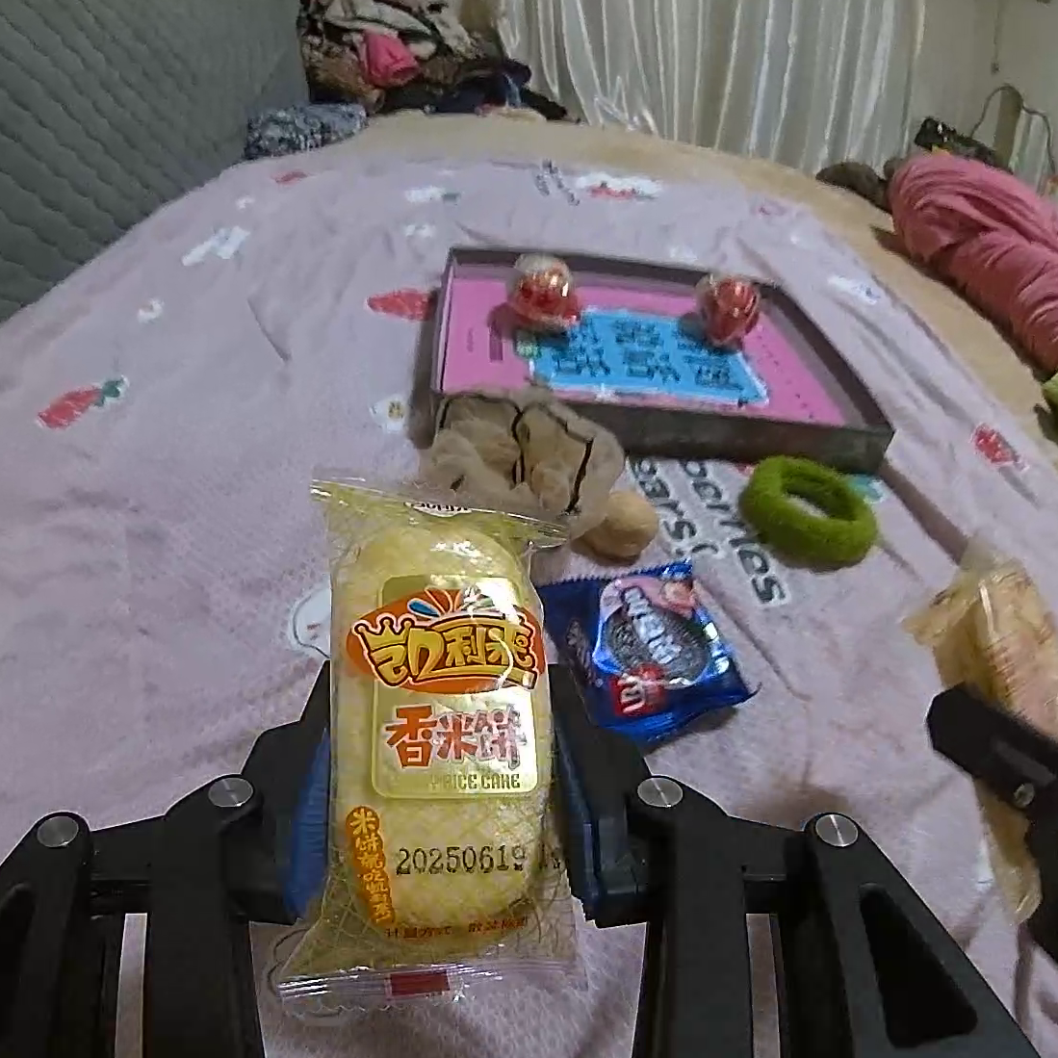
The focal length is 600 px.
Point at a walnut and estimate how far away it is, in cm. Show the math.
Location: (620, 526)
Edges: (603, 558), (644, 498)
Apparent size = sqrt((644 - 603)^2 + (558 - 498)^2) = 73 px
True size ≈ 3.4 cm
Distance from the camera = focal length * true size / apparent size = 600 * 3.4 / 73 = 27.9 cm
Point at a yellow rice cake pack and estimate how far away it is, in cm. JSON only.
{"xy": [437, 761], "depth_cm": 9.3}
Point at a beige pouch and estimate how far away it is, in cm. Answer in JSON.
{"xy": [523, 452], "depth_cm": 27.5}
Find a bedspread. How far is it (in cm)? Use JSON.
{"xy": [75, 539], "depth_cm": 25.7}
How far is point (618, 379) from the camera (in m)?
0.38
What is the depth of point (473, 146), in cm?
100.6
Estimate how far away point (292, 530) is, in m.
0.27
